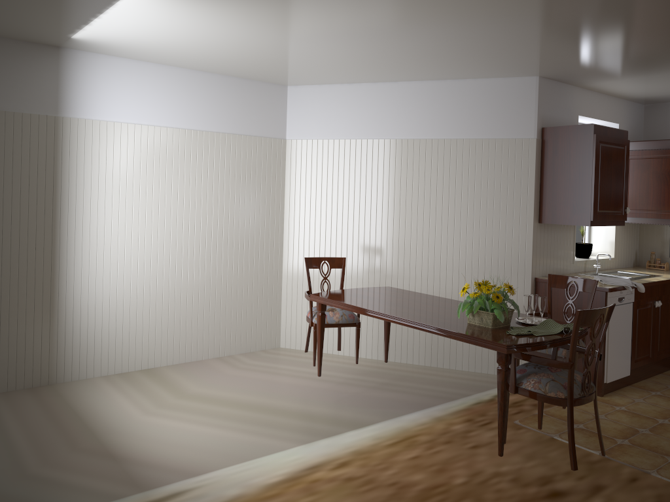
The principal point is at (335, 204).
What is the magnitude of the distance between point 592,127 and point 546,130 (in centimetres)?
38

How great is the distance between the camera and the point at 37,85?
13.5 ft

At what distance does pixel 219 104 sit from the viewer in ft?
16.3

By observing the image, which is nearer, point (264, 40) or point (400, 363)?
point (264, 40)

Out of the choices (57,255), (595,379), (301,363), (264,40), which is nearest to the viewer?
(595,379)

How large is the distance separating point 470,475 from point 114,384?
2627 millimetres

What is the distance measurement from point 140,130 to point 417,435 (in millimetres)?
3025

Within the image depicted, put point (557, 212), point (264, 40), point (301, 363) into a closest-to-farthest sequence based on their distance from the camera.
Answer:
point (264, 40), point (557, 212), point (301, 363)

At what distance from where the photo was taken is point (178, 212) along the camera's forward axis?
4.77 meters

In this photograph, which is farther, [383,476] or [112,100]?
[112,100]

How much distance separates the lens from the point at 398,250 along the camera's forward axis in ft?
16.6

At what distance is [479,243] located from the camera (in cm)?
481

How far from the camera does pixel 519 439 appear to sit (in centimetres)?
348

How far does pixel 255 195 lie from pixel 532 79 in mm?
2555

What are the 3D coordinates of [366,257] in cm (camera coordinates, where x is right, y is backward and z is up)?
(28, -514, -47)

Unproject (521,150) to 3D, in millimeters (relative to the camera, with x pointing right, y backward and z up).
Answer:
(1517, -4698, 445)

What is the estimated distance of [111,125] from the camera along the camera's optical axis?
4.41 m

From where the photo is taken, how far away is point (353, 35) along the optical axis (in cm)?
366

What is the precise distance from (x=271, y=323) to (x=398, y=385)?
4.75 feet

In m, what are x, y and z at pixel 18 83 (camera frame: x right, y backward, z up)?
(-2.20, -4.02, 0.84)

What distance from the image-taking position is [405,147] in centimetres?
502

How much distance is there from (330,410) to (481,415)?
1.00m

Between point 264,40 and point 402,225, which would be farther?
point 402,225
